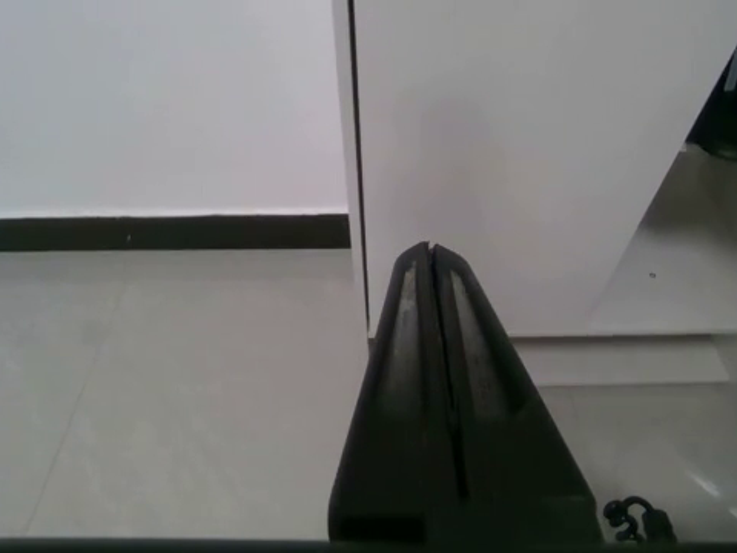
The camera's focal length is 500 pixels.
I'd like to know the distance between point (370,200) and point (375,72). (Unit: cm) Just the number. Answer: 11.6
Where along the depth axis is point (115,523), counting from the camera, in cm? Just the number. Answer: 60.8
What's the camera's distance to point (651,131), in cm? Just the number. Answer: 38.3
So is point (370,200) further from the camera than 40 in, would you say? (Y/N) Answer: N
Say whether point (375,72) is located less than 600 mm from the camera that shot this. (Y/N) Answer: Y
